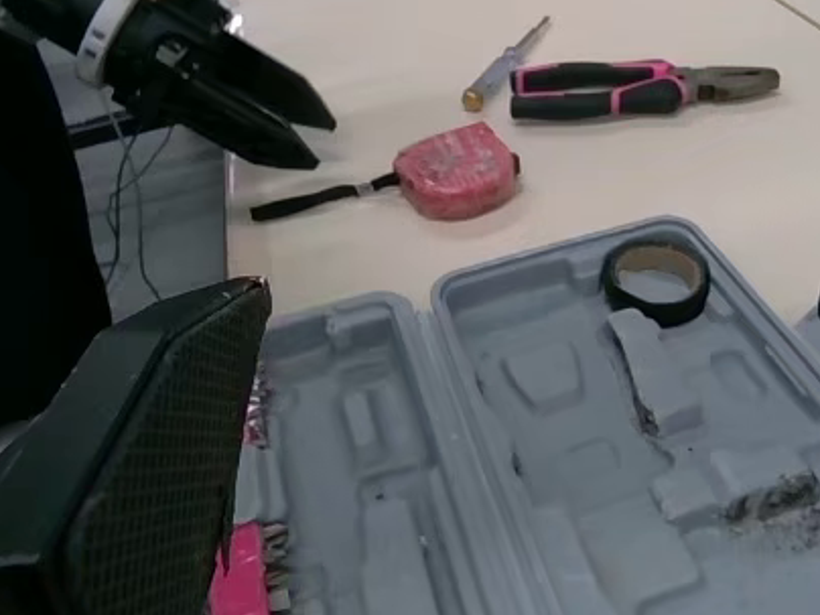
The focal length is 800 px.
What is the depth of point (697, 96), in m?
0.45
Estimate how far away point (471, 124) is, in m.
0.43
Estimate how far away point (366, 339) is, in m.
0.32
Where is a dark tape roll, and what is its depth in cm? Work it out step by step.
Pixel: (678, 260)
Edges: (601, 285), (709, 285)
Size in pixels = 709 - 601 = 108 px
Real size: about 4.2 cm
Distance = focal length * real size / size in pixels = 800 * 4.2 / 108 = 31.1 cm
